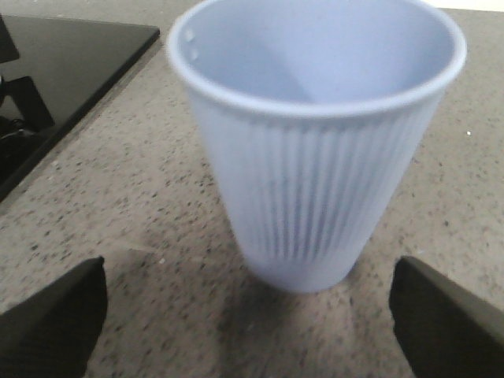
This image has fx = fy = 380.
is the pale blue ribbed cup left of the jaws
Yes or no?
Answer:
No.
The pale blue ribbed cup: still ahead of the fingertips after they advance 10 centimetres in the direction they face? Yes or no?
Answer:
No.
